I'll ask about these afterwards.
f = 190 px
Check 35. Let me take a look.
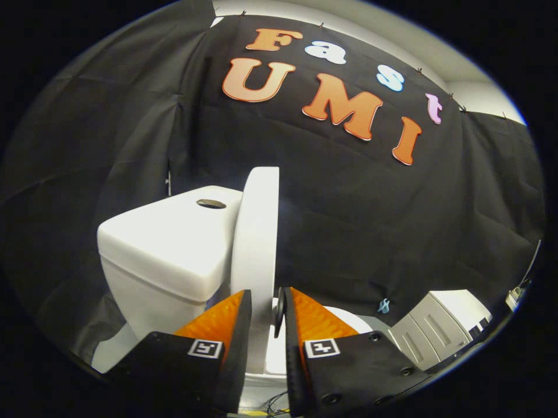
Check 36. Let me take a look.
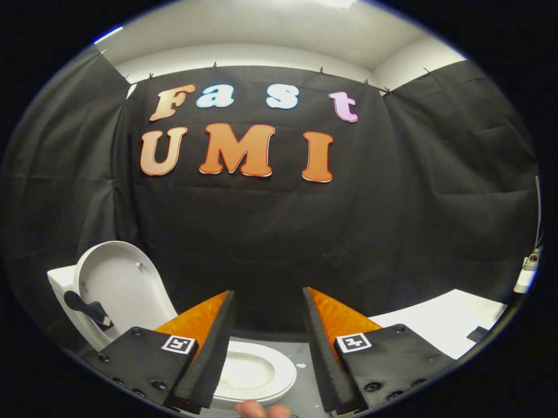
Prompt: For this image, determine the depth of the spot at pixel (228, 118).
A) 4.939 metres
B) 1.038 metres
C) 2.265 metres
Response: B

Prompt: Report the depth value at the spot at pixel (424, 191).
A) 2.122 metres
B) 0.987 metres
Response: B

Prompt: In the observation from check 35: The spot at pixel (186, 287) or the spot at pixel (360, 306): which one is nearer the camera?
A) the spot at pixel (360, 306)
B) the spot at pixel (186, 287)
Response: B

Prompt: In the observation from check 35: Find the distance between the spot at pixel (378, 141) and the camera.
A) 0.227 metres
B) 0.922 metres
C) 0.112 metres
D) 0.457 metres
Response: B

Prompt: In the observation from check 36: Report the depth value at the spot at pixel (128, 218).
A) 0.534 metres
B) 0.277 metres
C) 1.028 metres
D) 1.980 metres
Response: C

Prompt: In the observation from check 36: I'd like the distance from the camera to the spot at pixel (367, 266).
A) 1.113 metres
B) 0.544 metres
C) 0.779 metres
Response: A

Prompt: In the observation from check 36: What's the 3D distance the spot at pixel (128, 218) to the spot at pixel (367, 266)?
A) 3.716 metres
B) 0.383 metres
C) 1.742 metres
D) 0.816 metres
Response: C

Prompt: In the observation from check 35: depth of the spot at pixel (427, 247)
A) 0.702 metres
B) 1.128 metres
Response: B

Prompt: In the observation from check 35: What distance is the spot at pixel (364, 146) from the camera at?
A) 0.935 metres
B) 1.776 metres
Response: A

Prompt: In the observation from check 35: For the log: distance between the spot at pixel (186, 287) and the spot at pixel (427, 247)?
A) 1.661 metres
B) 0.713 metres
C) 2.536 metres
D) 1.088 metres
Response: A

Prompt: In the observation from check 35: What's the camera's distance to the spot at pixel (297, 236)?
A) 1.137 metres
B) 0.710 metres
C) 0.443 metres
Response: A

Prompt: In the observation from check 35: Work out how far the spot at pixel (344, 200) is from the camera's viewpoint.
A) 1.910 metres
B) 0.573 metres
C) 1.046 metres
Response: C

